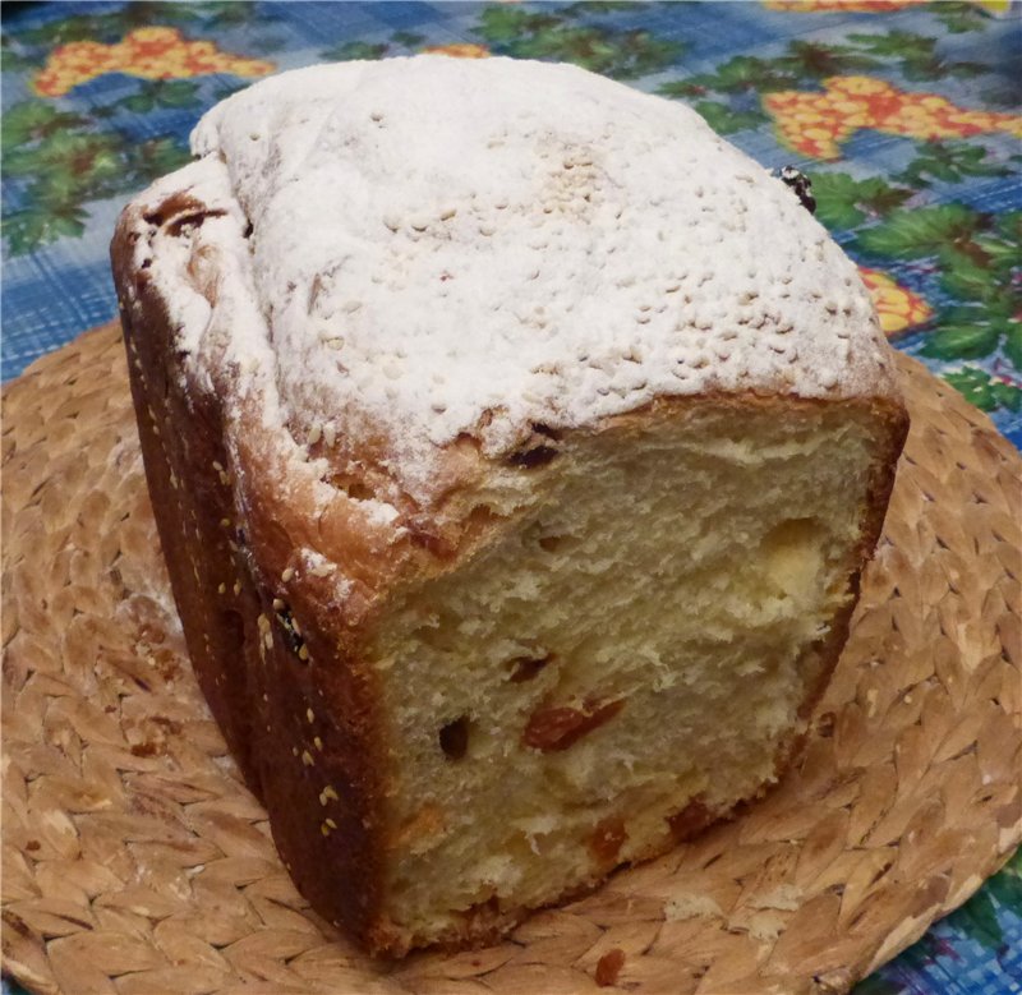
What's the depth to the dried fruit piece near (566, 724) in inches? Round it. 17 in
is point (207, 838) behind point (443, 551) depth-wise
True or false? True
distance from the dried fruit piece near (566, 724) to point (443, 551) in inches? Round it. 3 in
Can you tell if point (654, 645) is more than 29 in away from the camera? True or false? False
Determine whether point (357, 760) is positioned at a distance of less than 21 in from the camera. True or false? True
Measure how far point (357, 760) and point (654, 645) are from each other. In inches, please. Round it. 3 in
